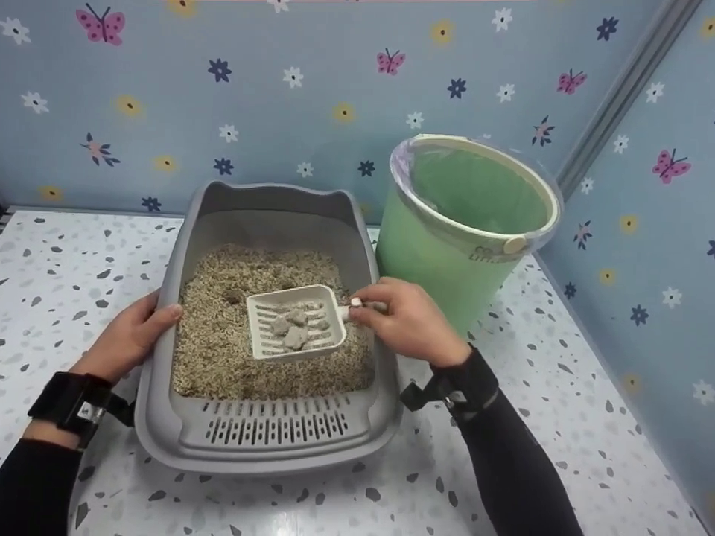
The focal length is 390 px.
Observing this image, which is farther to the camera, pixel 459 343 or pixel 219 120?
pixel 219 120

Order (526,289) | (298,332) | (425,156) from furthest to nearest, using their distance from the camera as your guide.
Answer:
(526,289) → (425,156) → (298,332)

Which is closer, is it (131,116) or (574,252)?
(131,116)

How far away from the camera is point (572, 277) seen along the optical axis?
92.3 centimetres

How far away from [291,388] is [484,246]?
34.4cm

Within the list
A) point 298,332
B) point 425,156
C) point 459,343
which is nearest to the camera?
point 459,343

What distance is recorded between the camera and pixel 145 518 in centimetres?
45.7

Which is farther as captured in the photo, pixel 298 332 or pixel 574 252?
pixel 574 252

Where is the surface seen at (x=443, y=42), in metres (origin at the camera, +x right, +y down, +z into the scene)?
(0.154, -0.404, 0.706)

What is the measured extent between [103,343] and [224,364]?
0.161m

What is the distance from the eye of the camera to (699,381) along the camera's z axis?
645 millimetres

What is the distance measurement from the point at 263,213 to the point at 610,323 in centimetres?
75.6

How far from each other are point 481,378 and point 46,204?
0.882m

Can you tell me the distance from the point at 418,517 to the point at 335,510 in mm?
111

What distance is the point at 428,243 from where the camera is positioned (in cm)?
54.4

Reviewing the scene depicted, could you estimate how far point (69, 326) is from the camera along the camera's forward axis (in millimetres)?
609

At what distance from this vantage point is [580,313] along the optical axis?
35.28 inches

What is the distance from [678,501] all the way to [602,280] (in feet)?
1.360

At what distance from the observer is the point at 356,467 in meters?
0.539

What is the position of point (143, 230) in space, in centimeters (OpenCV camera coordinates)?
(-42.0, -7.3, 77.8)

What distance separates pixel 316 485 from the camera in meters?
0.514

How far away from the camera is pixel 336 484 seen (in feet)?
1.704

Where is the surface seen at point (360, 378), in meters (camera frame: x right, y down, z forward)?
(0.005, 0.169, 0.596)
